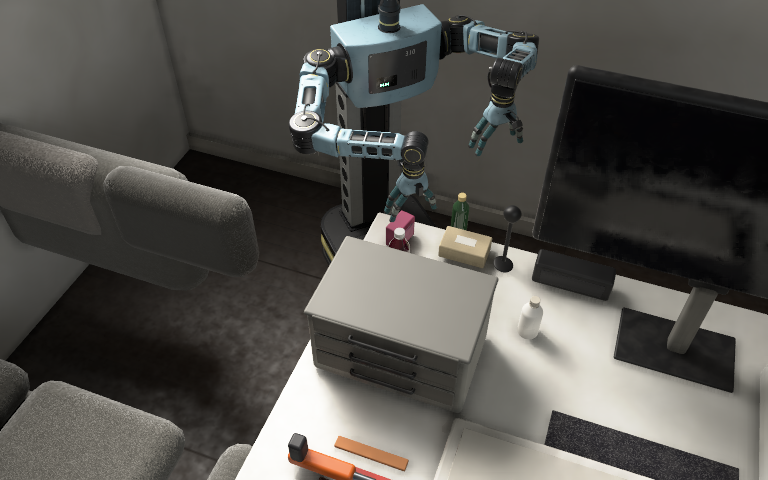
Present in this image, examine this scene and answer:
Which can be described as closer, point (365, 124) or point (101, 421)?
point (101, 421)

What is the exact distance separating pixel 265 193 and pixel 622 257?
204.7 cm

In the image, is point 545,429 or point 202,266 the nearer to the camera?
point 545,429

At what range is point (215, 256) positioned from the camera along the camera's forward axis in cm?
219.7

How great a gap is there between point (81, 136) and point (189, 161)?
759 millimetres

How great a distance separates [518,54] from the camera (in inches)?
74.56

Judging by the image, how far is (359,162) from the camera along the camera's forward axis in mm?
2637

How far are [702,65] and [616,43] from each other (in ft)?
0.957

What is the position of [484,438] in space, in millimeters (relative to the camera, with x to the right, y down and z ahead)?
(238, 470, 1679)

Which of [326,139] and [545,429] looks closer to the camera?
[545,429]

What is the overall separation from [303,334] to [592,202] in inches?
59.72

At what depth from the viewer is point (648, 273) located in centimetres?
304.4

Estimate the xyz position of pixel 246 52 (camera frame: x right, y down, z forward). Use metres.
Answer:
(-0.594, -0.810, 3.065)

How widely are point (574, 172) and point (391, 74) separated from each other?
31.75 inches

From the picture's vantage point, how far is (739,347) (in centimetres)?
189.5

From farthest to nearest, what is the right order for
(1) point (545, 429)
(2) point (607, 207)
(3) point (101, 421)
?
(3) point (101, 421)
(1) point (545, 429)
(2) point (607, 207)

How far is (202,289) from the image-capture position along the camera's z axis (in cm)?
297.9

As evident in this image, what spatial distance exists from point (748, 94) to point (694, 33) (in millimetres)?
296

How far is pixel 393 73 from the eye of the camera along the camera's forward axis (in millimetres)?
2178

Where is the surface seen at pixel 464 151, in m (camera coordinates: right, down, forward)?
(0.342, -0.376, 3.019)

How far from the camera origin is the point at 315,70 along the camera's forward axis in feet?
6.686

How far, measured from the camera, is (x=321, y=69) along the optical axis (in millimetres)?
2053

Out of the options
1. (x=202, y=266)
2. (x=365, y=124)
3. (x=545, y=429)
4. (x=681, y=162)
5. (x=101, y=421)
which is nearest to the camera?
(x=681, y=162)
